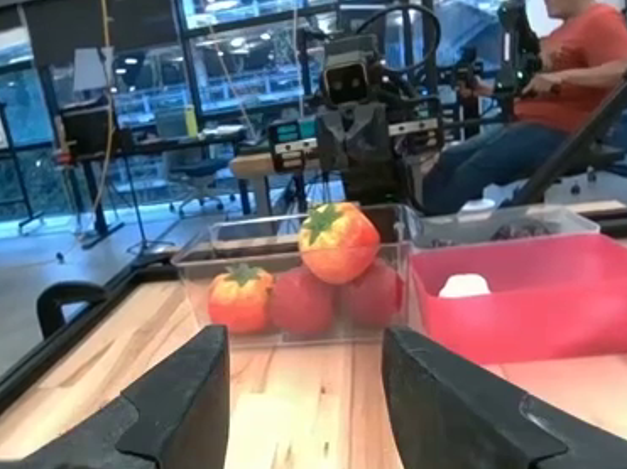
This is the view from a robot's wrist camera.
i need the depth for the spot at <267, 37>
4.31 m.
camera distance: the spot at <4, 7> less than the spot at <88, 275>? Yes or no?
No.
Estimate how far from the lens the spot at <404, 275> is.
0.51 m.
